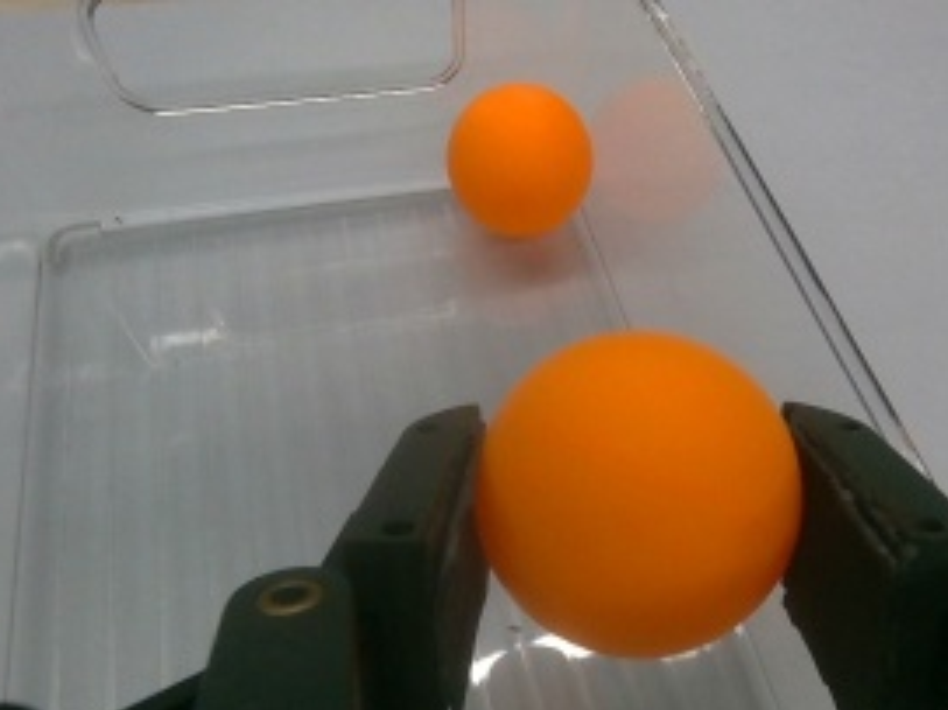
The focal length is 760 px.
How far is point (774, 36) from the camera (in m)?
0.297
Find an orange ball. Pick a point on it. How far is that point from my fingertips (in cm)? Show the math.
Where the fingertips would meet: at (621, 470), depth ≈ 11.4 cm
Orange ball: at (515, 141), depth ≈ 19.6 cm
Ahead = object depth - fingertip depth = 19.6 - 11.4 = 8.2 cm
Right of the fingertips ≈ -2.0 cm
Down from the fingertips ≈ -8.0 cm
Straight-line distance = √(ahead² + right² + down²) = √(8.2² + (-2.0)² + (-8.0)²) = 11.6 cm
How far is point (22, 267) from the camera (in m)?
0.210
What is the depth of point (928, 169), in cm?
26.6
